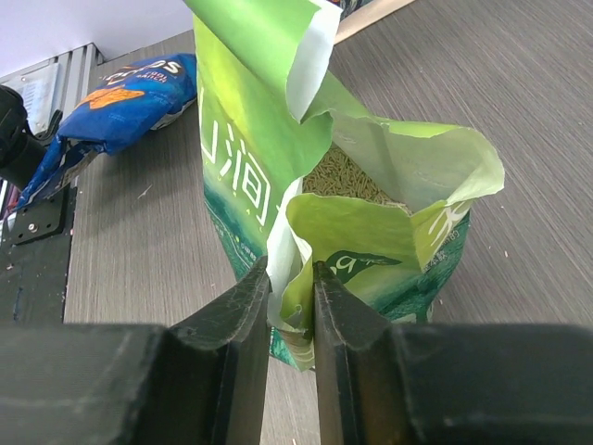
### What's the z-distance of the pouch at pixel (241, 148) from the camera?
Approx. 18.5 centimeters

### I'm trying to tell which is farther from the camera, the spot at pixel (314, 423) or the spot at pixel (249, 98).
The spot at pixel (314, 423)

### Work out how far the spot at pixel (347, 229) is from the camera's viewpoint.
Approx. 15.2 centimeters

### Estimate the real-world distance between the spot at pixel (69, 176) and the pouch at pixel (241, 148).
Approx. 30.1 centimeters

### Am I right that the spot at pixel (344, 14) is closer to the camera than the spot at pixel (418, 317), or not? Write 1 for yes and 0 for no.
0

### Guess how far the spot at pixel (69, 176) is from the lens.
Approx. 39.1 centimeters

